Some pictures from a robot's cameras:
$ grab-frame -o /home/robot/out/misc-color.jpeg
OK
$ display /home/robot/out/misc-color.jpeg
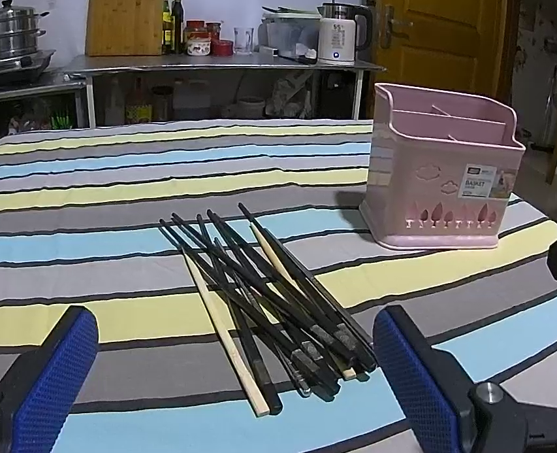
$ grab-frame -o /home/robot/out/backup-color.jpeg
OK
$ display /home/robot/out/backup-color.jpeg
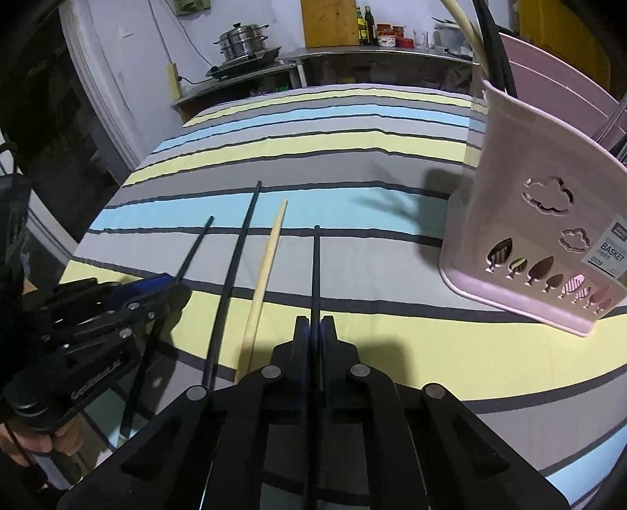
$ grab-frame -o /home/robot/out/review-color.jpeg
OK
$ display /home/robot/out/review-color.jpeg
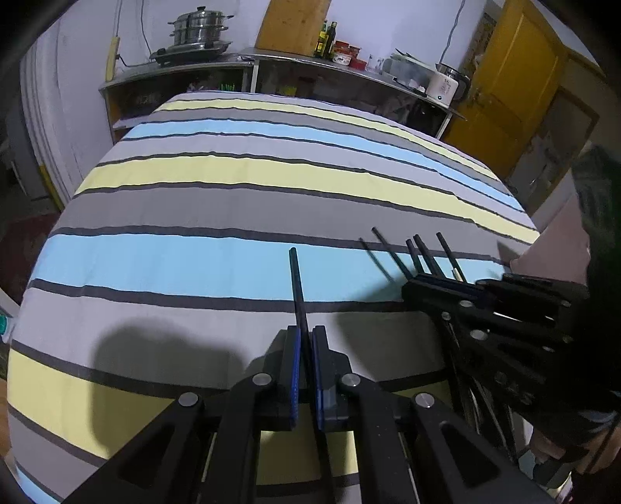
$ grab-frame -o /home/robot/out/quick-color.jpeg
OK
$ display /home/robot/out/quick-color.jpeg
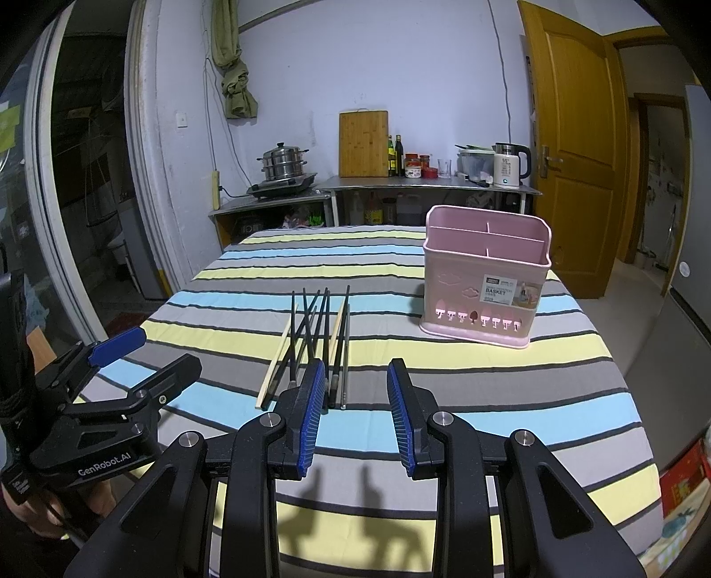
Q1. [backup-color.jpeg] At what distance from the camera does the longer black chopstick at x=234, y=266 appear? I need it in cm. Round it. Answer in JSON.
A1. {"estimate_cm": 16}

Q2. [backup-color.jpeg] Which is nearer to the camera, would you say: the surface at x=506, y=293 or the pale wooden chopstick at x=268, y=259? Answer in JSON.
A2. {"estimate": "surface at x=506, y=293"}

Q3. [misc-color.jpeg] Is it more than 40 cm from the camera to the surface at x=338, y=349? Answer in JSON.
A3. {"estimate": false}

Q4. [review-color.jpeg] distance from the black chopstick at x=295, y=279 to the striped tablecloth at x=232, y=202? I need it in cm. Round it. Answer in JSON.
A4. {"estimate_cm": 8}

